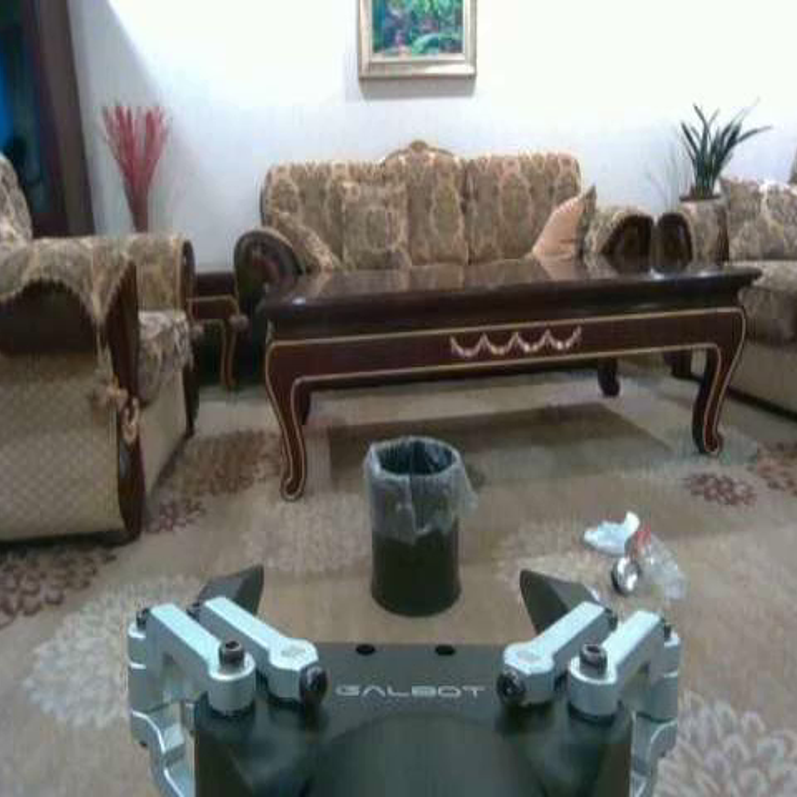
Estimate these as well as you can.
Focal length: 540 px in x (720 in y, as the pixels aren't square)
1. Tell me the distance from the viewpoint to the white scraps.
1.43 m
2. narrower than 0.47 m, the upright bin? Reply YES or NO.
YES
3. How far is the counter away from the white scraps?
0.62 m
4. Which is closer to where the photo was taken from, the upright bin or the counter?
the upright bin
